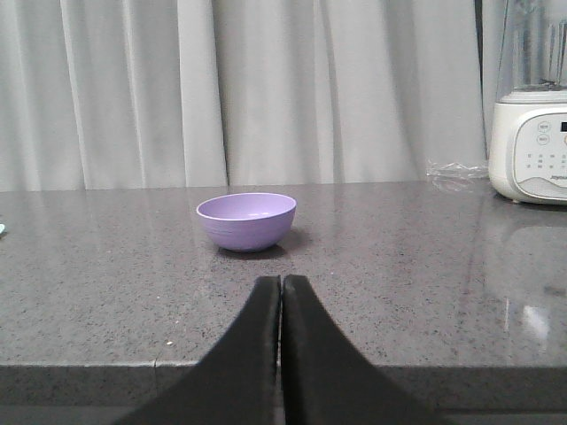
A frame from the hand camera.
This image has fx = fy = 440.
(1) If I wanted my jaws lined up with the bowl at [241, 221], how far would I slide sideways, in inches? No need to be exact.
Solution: left: 2 inches
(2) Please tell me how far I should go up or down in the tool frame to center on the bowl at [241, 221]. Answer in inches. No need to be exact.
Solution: down: 6 inches
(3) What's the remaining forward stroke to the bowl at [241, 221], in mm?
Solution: 377 millimeters
